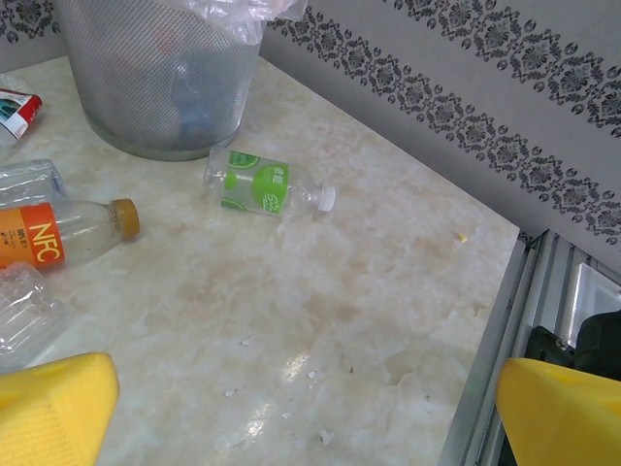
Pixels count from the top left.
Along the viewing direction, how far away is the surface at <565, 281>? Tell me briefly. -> The camera is separated from the surface at <565, 281> by 57.5 centimeters.
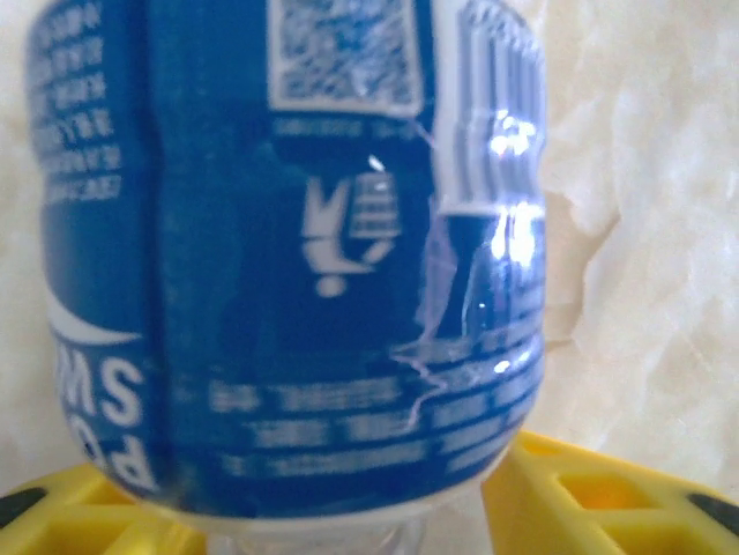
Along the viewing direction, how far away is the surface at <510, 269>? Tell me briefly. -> The camera is separated from the surface at <510, 269> by 6.4 centimeters.
